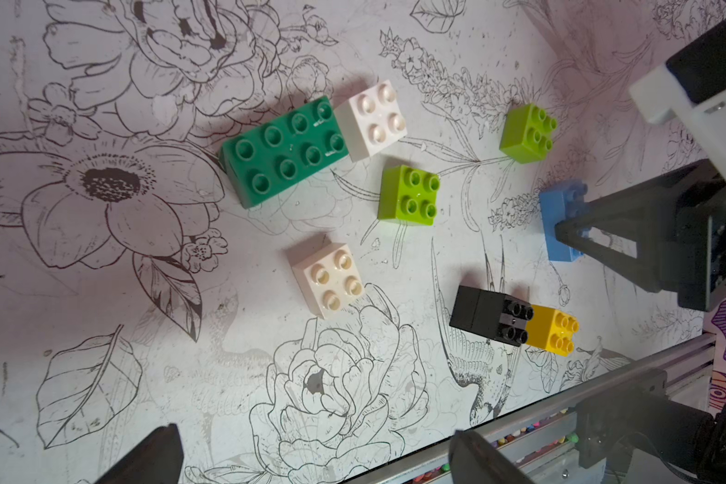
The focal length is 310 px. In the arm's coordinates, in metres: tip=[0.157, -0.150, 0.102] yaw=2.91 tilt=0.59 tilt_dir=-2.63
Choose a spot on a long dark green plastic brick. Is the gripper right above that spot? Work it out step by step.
Long dark green plastic brick: pixel (273, 156)
Going straight down, the gripper lands at: (247, 352)
Error right in the picture ≈ 0.010 m
Error up in the picture ≈ 0.100 m
Picture right, in the arm's axes = (cos(yaw), sin(yaw)) = (cos(2.91), sin(2.91)) = (-0.973, 0.230)
Picture up, in the arm's axes = (-sin(yaw), cos(yaw)) = (-0.230, -0.973)
Move = error right × picture right + error up × picture up = 0.010 × (-0.973, 0.230) + 0.100 × (-0.230, -0.973) = (-0.033, -0.095) m
New position = tip + move = (0.157, -0.150) + (-0.033, -0.095) = (0.124, -0.245) m
Distance to move = √((-0.033)² + (-0.095)²) = 0.101 m
Lined up (within 0.02 m)? 0.101 ≥ 0.02, so no
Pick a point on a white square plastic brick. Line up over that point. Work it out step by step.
White square plastic brick: pixel (371, 121)
Going straight down, the gripper lands at: (247, 352)
Error right in the picture ≈ 0.069 m
Error up in the picture ≈ 0.125 m
Picture right, in the arm's axes = (cos(yaw), sin(yaw)) = (cos(2.91), sin(2.91)) = (-0.973, 0.230)
Picture up, in the arm's axes = (-sin(yaw), cos(yaw)) = (-0.230, -0.973)
Move = error right × picture right + error up × picture up = 0.069 × (-0.973, 0.230) + 0.125 × (-0.230, -0.973) = (-0.096, -0.106) m
New position = tip + move = (0.157, -0.150) + (-0.096, -0.106) = (0.061, -0.256) m
Distance to move = √((-0.096)² + (-0.106)²) = 0.143 m
Lined up already (within 0.02 m)? 0.143 ≥ 0.02, so no
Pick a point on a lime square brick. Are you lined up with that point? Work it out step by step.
Lime square brick: pixel (408, 197)
Going straight down, the gripper lands at: (247, 352)
Error right in the picture ≈ 0.097 m
Error up in the picture ≈ 0.087 m
Picture right, in the arm's axes = (cos(yaw), sin(yaw)) = (cos(2.91), sin(2.91)) = (-0.973, 0.230)
Picture up, in the arm's axes = (-sin(yaw), cos(yaw)) = (-0.230, -0.973)
Move = error right × picture right + error up × picture up = 0.097 × (-0.973, 0.230) + 0.087 × (-0.230, -0.973) = (-0.114, -0.062) m
New position = tip + move = (0.157, -0.150) + (-0.114, -0.062) = (0.043, -0.212) m
Distance to move = √((-0.114)² + (-0.062)²) = 0.130 m
Lined up (within 0.02 m)? 0.130 ≥ 0.02, so no
